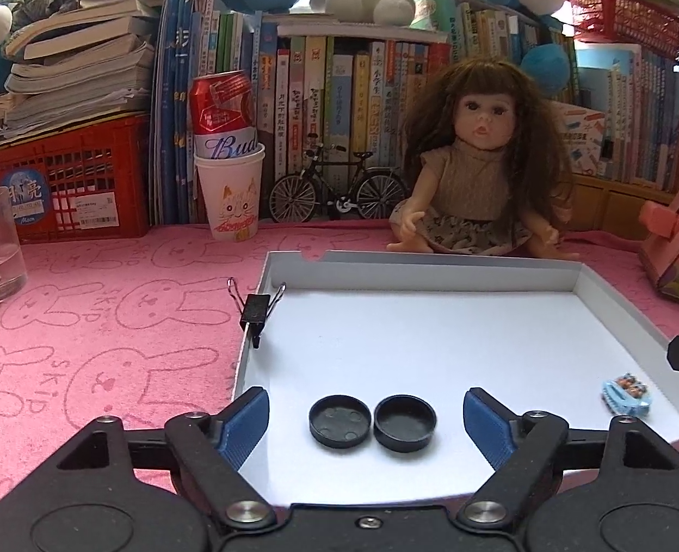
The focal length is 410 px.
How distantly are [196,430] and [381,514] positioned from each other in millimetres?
51

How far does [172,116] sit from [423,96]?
287 millimetres

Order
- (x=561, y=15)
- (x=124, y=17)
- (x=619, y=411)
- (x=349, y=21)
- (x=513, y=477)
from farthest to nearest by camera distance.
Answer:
1. (x=561, y=15)
2. (x=349, y=21)
3. (x=124, y=17)
4. (x=619, y=411)
5. (x=513, y=477)

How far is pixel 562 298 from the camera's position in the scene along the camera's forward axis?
0.348 meters

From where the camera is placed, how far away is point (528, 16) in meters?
0.459

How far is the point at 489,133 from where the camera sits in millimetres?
377

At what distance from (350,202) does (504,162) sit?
0.630 feet

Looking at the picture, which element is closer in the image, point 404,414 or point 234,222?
point 404,414

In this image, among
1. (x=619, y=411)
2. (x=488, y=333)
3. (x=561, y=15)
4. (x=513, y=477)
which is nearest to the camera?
(x=513, y=477)

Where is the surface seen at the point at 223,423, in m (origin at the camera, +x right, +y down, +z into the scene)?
(-0.032, 0.040, 0.103)

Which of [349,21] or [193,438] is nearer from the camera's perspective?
[193,438]

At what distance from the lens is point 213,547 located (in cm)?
5.0

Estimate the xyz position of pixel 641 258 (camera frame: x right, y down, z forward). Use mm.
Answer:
(405, -29, 438)

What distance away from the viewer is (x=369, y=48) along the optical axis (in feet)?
1.471

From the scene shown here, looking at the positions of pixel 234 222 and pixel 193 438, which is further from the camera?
pixel 234 222

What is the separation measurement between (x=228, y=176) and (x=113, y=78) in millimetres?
188

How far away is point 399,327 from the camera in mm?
299

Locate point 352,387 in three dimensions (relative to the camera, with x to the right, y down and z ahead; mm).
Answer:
(7, 67, 238)

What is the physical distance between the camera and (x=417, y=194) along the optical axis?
425 millimetres

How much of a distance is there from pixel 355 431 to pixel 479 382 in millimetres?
94

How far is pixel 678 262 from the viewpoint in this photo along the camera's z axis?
34.5 centimetres

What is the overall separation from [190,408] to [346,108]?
0.403 metres

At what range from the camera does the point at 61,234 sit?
0.444 meters
